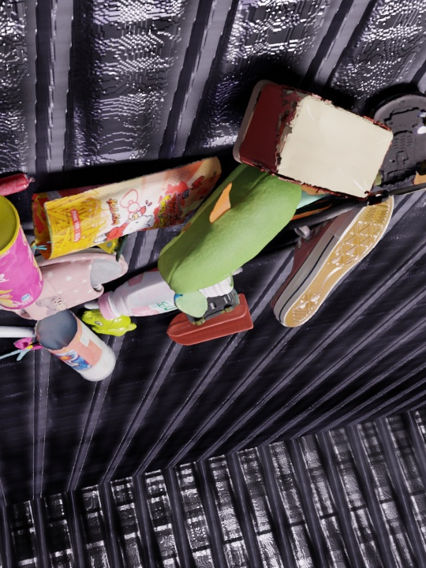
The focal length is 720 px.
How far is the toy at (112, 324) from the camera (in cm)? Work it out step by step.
Endpoints: (80, 316), (135, 328)
Actual size ~ 9.0 cm
Size in pixels = sqrt((135 - 80)**2 + (328 - 316)**2) = 56 px
Depth = focal length * actual size / size in pixels = 720 * 9.0 / 56 = 115.7 cm
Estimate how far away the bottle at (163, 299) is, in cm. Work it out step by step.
Endpoints: (102, 294), (232, 291)
Actual size ~ 18.9 cm
Size in pixels = sqrt((232 - 102)**2 + (294 - 291)**2) = 130 px
Depth = focal length * actual size / size in pixels = 720 * 18.9 / 130 = 104.7 cm
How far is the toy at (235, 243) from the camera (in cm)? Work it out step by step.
Endpoints: (176, 306), (299, 185)
Actual size ~ 20.0 cm
Size in pixels = sqrt((299 - 176)**2 + (306 - 185)**2) = 173 px
Depth = focal length * actual size / size in pixels = 720 * 20.0 / 173 = 83.2 cm
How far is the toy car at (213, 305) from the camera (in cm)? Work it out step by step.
Endpoints: (187, 318), (238, 294)
Actual size ~ 9.3 cm
Size in pixels = sqrt((238 - 187)**2 + (318 - 294)**2) = 56 px
Depth = focal length * actual size / size in pixels = 720 * 9.3 / 56 = 119.6 cm
